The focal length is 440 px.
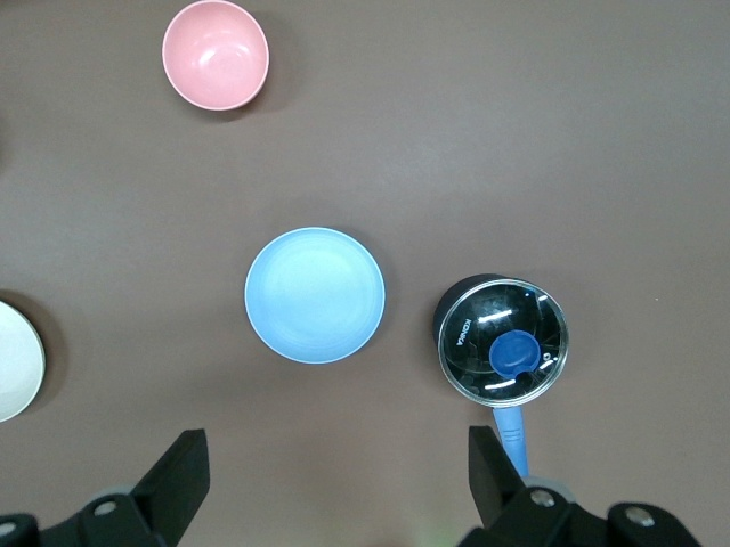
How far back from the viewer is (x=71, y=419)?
2.242 ft

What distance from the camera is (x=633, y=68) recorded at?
0.608 metres

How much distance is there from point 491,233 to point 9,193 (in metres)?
0.704

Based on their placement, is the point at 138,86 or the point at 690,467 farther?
the point at 690,467

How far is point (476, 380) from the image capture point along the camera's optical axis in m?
0.576

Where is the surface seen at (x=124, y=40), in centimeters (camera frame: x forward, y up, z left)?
(60.8, 32.7, 33.8)

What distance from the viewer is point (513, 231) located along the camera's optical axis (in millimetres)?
641

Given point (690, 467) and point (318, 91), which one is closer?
point (318, 91)

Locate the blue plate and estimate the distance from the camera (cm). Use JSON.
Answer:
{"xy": [315, 293], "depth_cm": 65.1}

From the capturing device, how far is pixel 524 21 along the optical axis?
0.601 metres

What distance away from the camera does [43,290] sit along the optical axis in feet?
2.148

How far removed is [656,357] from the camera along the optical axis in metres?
0.663

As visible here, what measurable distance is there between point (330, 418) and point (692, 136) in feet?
2.197

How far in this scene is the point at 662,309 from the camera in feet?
2.144

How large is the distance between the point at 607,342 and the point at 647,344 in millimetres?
61

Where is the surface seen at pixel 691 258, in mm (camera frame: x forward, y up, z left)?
(642, 25, -476)

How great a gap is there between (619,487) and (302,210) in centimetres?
65.7

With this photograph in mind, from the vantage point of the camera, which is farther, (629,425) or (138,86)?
(629,425)
